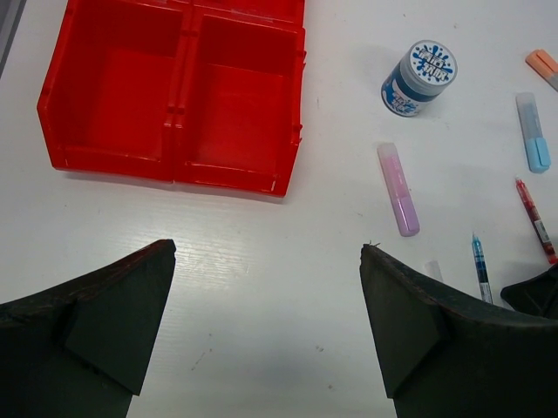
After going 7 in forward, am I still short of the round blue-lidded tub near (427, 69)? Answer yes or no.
Yes.
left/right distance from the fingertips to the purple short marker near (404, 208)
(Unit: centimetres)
Probably 15.3 cm right.
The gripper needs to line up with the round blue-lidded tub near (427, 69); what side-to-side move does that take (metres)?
About 0.175 m right.
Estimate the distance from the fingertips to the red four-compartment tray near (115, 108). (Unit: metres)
About 0.330 m.
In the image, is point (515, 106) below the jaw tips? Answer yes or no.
No.
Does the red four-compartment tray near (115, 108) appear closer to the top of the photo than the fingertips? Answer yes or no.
Yes.
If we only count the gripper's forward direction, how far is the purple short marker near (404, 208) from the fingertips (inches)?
About 7.1 in.
